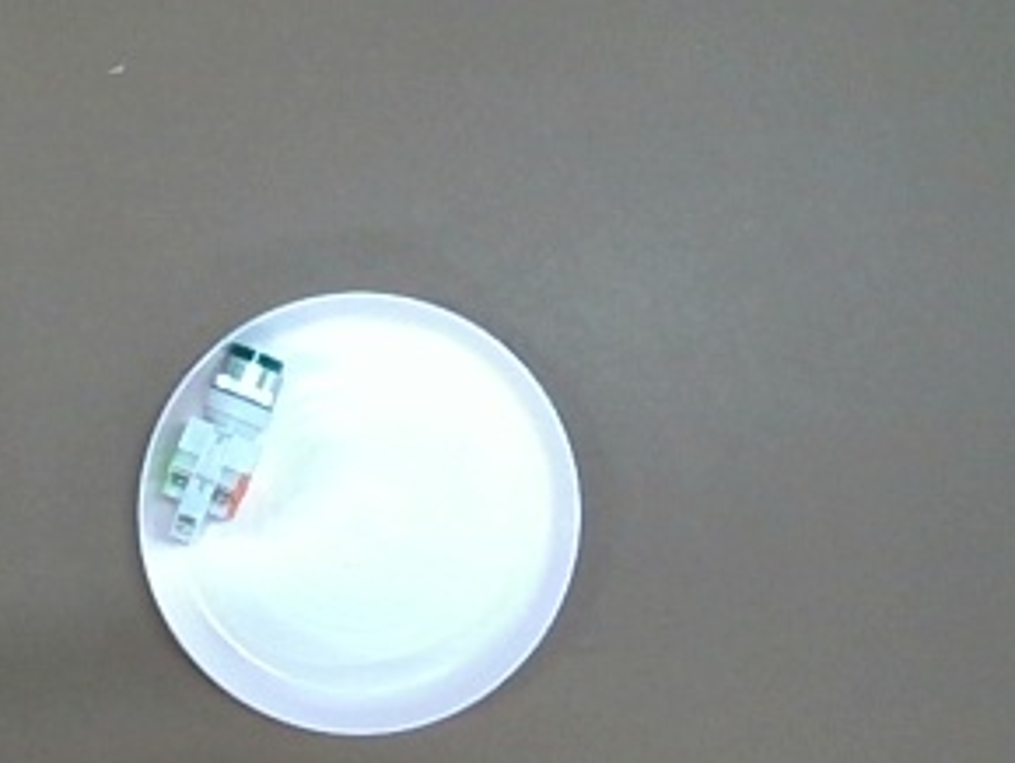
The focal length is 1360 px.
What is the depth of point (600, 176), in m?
0.571
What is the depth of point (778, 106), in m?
0.570
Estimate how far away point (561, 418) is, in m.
0.581
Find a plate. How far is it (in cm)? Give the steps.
Position in the image: (414, 579)
Endpoints: (138, 516), (582, 516)
Apparent size = 582 − 138 = 444 px
Actual size ≈ 18.5 cm
Distance = focal length × actual size / apparent size = 1360 × 18.5 / 444 = 56.7 cm
